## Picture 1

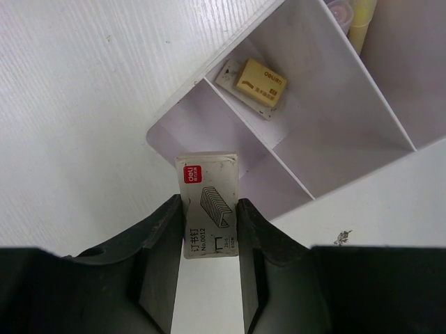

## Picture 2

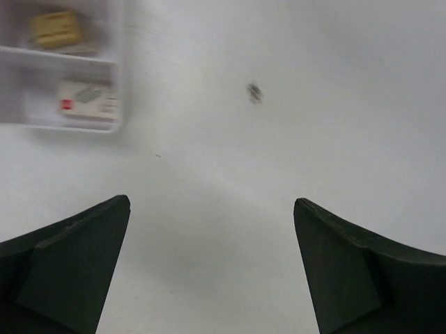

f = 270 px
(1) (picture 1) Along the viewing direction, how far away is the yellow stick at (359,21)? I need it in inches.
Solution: Approximately 5.3 in.
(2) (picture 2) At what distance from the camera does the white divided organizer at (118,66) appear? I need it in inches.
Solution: Approximately 9.9 in.
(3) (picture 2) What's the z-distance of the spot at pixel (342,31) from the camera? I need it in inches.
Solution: Approximately 11.7 in.
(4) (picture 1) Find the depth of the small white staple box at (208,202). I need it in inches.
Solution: Approximately 5.3 in.
